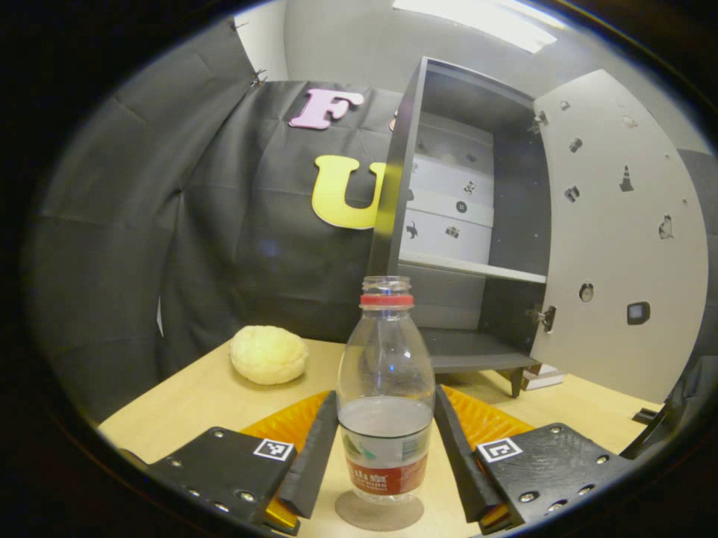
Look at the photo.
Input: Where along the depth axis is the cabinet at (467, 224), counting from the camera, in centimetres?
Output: 74.8 centimetres
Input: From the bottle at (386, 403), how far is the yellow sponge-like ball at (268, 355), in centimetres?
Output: 44.5 centimetres
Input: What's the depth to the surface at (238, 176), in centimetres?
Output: 81.8 centimetres
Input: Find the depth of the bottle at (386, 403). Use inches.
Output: 4.1 inches
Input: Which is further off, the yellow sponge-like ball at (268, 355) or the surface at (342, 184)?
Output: The surface at (342, 184)
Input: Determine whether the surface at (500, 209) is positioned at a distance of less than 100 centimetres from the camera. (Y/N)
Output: Y
